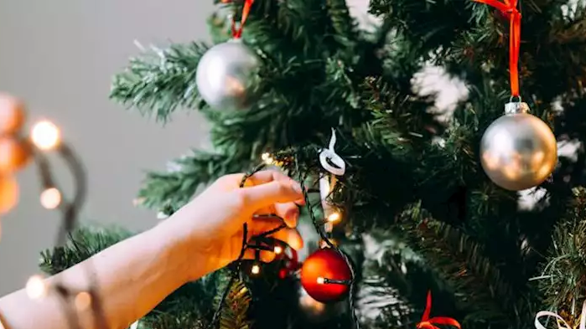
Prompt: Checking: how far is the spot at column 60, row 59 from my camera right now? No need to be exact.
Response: About 114 cm.

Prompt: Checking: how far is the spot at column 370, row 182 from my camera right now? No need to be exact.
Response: About 117 cm.

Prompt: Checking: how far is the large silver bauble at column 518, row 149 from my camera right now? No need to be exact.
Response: About 107 cm.

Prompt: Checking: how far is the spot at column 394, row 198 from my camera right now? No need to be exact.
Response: About 120 cm.

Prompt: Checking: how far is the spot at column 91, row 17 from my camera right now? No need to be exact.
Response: About 121 cm.

